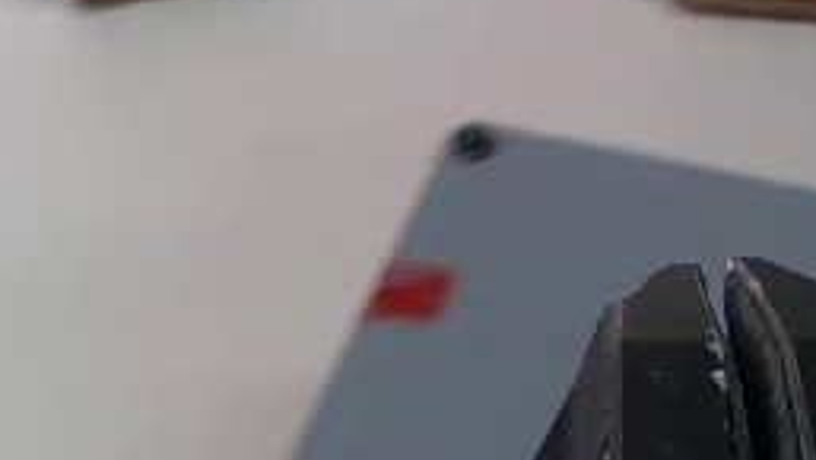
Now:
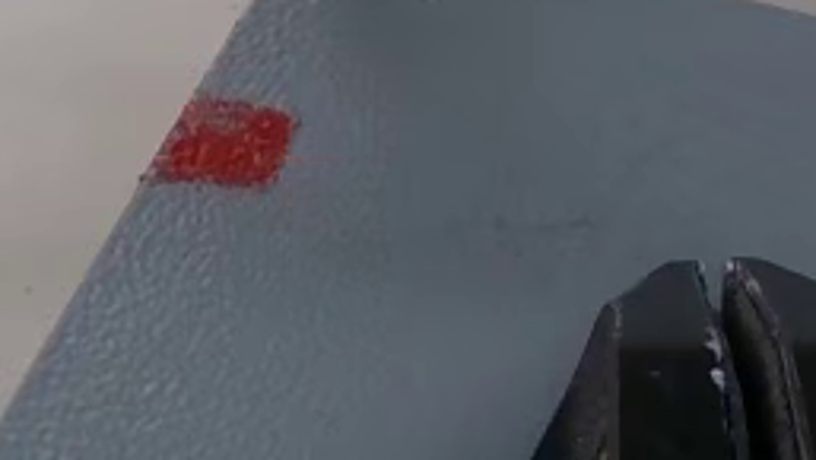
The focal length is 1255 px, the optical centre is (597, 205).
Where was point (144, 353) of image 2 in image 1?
[369, 425]
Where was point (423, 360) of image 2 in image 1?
[541, 425]
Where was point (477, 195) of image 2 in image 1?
[573, 319]
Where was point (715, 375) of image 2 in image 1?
on the gripper
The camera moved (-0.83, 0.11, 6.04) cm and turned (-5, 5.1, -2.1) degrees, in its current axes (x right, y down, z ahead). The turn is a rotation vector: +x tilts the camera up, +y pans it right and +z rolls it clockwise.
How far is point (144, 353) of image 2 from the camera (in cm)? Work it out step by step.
Match in image 1: (369, 425)
Lens distortion: small
Corrected for the turn = (369, 425) rotated by (5, -5.1, 2.1) degrees = (249, 306)
Shift in x = 249 - 144 = 105 px
Pixels from centre = 249 - 597 = -348 px
Depth = (focal length * move right - pixels from centre * move ahead) / shift = (1255 * (-0.83) - (-348) * 6.04) / 105 = (-1041.65 - (-2101.92)) / 105 = 1060.27 / 105 = 10.1 cm
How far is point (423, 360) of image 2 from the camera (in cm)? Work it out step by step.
Match in image 1: (541, 425)
Lens distortion: small
Corrected for the turn = (541, 425) rotated by (5, -5.1, 2.1) degrees = (424, 311)
Shift in y = 311 - 360 = -49 px
Pixels from centre = 311 - 205 = 106 px
Depth = (focal length * move down - pixels from centre * move ahead) / shift = (1255 * 0.11 - 106 * 6.04) / (-49) = (138.05 - 640.24) / (-49) = -502.19 / (-49) = 10.2 cm
